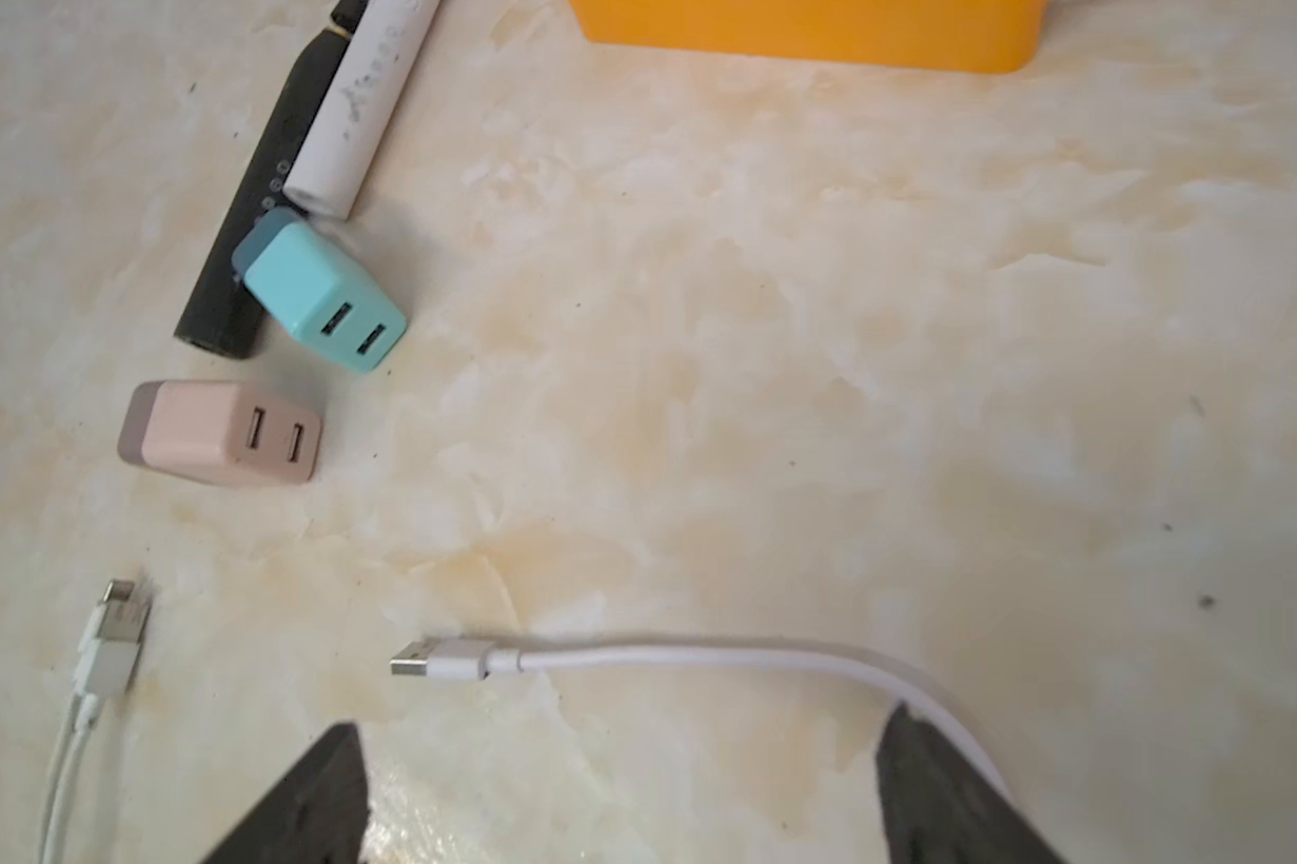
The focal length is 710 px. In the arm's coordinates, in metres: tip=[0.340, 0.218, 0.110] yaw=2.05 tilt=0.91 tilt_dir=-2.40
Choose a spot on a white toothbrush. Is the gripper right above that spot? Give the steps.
White toothbrush: at (382, 61)
Spot straight below the gripper: (748, 739)
Offset right in the picture ~ -0.131 m
Offset up in the picture ~ 0.228 m
Picture right, in the arm's axes = (cos(yaw), sin(yaw)) = (cos(2.05), sin(2.05)) = (-0.461, 0.887)
Picture up, in the arm's axes = (-sin(yaw), cos(yaw)) = (-0.887, -0.461)
Move = offset right * picture right + offset up * picture up = -0.131 * (-0.461, 0.887) + 0.228 * (-0.887, -0.461) = (-0.142, -0.221) m
Target = tip + move = (0.340, 0.218) + (-0.142, -0.221) = (0.198, -0.003) m
Length of the move = sqrt((-0.142)**2 + (-0.221)**2) = 0.263 m
Lined up (within 0.02 m)? 0.263 >= 0.02, so no
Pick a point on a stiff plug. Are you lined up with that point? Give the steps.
Stiff plug: at (438, 658)
Spot straight below the gripper: (748, 739)
Offset right in the picture ~ -0.090 m
Offset up in the picture ~ 0.018 m
Picture right, in the arm's axes = (cos(yaw), sin(yaw)) = (cos(2.05), sin(2.05)) = (-0.461, 0.887)
Picture up, in the arm's axes = (-sin(yaw), cos(yaw)) = (-0.887, -0.461)
Move = offset right * picture right + offset up * picture up = -0.090 * (-0.461, 0.887) + 0.018 * (-0.887, -0.461) = (0.026, -0.088) m
Target = tip + move = (0.340, 0.218) + (0.026, -0.088) = (0.366, 0.130) m
Length of the move = sqrt(0.026**2 + (-0.088)**2) = 0.092 m
Lined up (within 0.02 m)? 0.092 >= 0.02, so no
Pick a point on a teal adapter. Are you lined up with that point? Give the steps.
Teal adapter: at (320, 295)
Spot straight below the gripper: (748, 739)
Offset right in the picture ~ -0.122 m
Offset up in the picture ~ 0.117 m
Picture right, in the arm's axes = (cos(yaw), sin(yaw)) = (cos(2.05), sin(2.05)) = (-0.461, 0.887)
Picture up, in the arm's axes = (-sin(yaw), cos(yaw)) = (-0.887, -0.461)
Move = offset right * picture right + offset up * picture up = -0.122 * (-0.461, 0.887) + 0.117 * (-0.887, -0.461) = (-0.048, -0.162) m
Target = tip + move = (0.340, 0.218) + (-0.048, -0.162) = (0.292, 0.056) m
Length of the move = sqrt((-0.048)**2 + (-0.162)**2) = 0.169 m
Lined up (within 0.02 m)? 0.169 >= 0.02, so no
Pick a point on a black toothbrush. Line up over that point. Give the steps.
Black toothbrush: at (281, 134)
Spot straight below the gripper: (748, 739)
Offset right in the picture ~ -0.171 m
Offset up in the picture ~ 0.202 m
Picture right, in the arm's axes = (cos(yaw), sin(yaw)) = (cos(2.05), sin(2.05)) = (-0.461, 0.887)
Picture up, in the arm's axes = (-sin(yaw), cos(yaw)) = (-0.887, -0.461)
Move = offset right * picture right + offset up * picture up = -0.171 * (-0.461, 0.887) + 0.202 * (-0.887, -0.461) = (-0.100, -0.245) m
Target = tip + move = (0.340, 0.218) + (-0.100, -0.245) = (0.240, -0.027) m
Length of the move = sqrt((-0.100)**2 + (-0.245)**2) = 0.265 m
Already lined up (within 0.02 m)? 0.265 >= 0.02, so no
